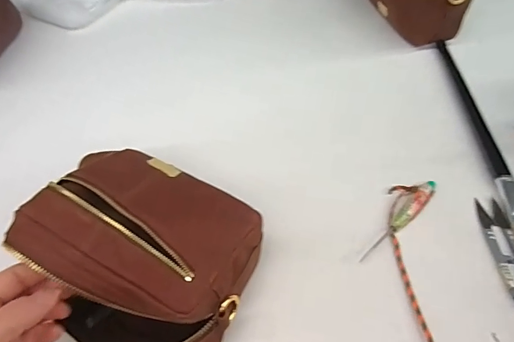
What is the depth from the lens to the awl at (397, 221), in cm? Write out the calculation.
Edge pixels: (433, 181), (359, 262)
Actual size across the view ≈ 10.0 cm
Size in the image = √((433 - 359)² + (262 - 181)²) = 110 px
Focal length ≈ 400 px
Depth = focal length × actual size / size in the image = 400 × 10.0 / 110 = 36.4 cm
